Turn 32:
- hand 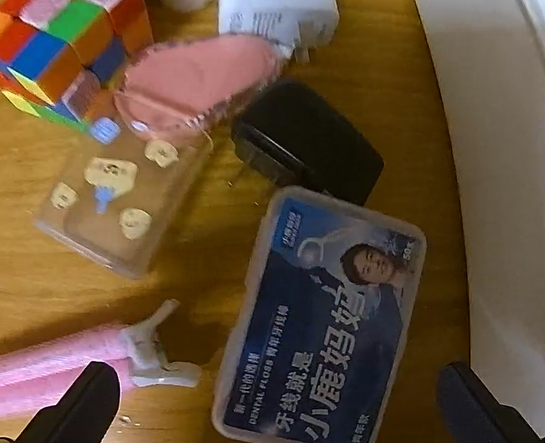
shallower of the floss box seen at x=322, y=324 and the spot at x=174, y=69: the floss box seen at x=322, y=324
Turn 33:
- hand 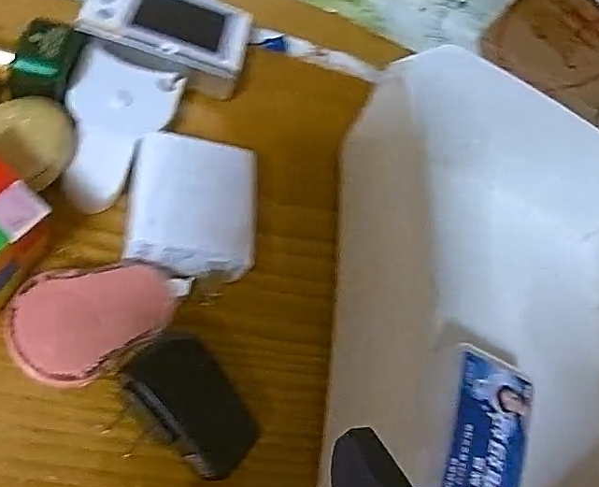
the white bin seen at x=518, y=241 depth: 0.374 m
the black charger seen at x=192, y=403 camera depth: 0.215 m
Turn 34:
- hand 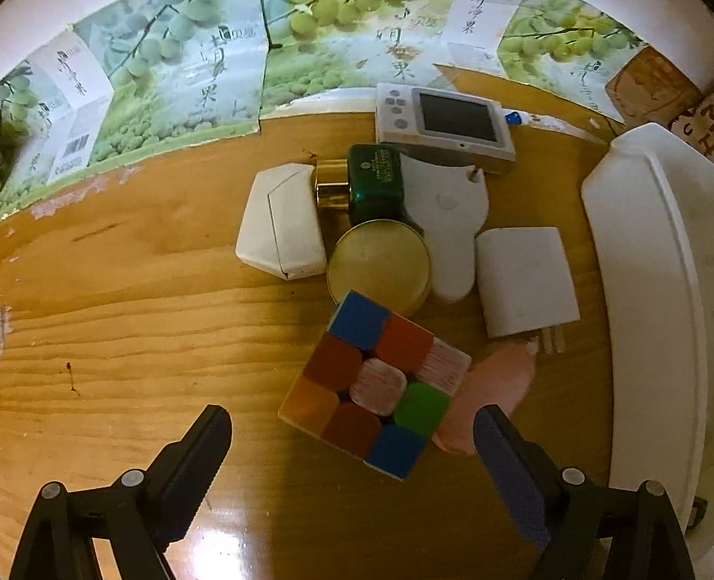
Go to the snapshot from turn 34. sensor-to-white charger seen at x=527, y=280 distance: 0.157 m
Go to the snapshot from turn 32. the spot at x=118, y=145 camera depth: 0.133 m
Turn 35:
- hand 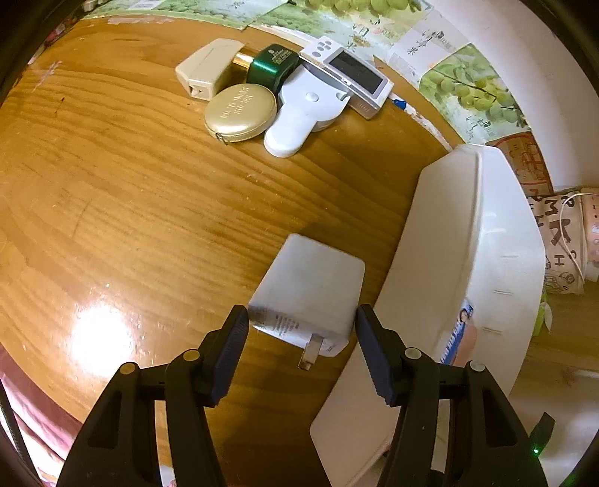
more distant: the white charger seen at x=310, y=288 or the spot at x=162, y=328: the spot at x=162, y=328
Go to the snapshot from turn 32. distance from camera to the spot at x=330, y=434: 0.116 m
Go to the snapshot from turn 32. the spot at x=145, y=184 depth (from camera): 0.132 m
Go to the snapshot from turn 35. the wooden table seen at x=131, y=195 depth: 0.132 m
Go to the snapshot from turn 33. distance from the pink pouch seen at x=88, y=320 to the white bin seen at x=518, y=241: 0.285 m
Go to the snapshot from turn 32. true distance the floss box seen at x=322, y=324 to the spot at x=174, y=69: 0.119 m
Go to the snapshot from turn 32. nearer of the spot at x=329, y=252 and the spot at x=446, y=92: the spot at x=329, y=252
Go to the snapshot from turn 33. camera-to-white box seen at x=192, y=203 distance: 0.244 m
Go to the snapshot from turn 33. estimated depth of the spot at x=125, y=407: 0.226 m
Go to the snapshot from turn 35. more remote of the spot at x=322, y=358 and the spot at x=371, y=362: the spot at x=322, y=358
